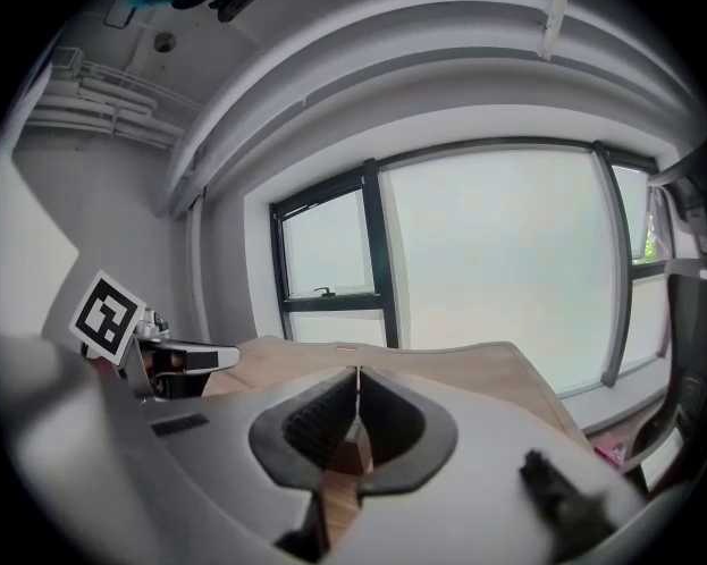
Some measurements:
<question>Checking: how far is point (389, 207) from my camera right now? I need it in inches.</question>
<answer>Approximately 40.5 in.</answer>
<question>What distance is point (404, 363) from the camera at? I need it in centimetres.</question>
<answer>That's 55.3 cm.</answer>
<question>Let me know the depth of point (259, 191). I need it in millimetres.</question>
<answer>I'd say 1129 mm.</answer>
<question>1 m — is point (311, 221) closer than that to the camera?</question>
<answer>nope</answer>
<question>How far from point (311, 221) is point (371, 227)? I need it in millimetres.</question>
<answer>That's roughly 539 mm.</answer>
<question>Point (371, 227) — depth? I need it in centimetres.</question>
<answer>Its depth is about 100.7 cm.</answer>
